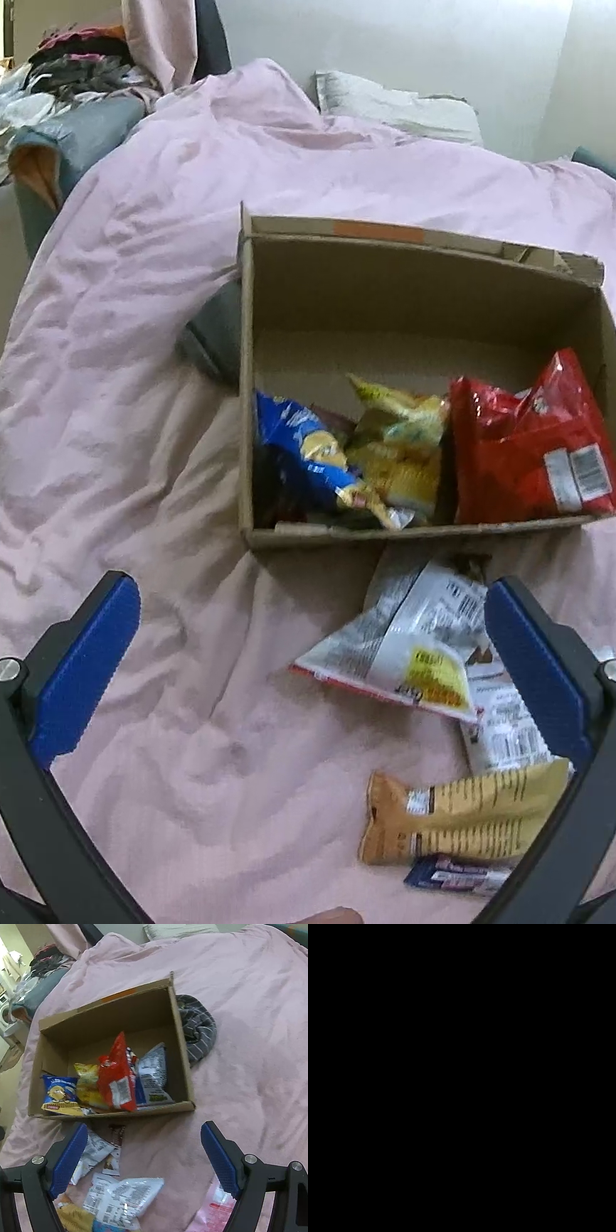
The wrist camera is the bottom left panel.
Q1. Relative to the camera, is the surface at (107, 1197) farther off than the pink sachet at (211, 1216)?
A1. yes

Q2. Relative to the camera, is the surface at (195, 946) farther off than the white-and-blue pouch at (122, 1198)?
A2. yes

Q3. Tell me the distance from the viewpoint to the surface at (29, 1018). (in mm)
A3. 499

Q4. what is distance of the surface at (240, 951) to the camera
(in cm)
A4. 61.2

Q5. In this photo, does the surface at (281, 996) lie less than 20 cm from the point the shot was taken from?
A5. no

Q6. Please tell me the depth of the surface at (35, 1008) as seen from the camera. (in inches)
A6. 20.1

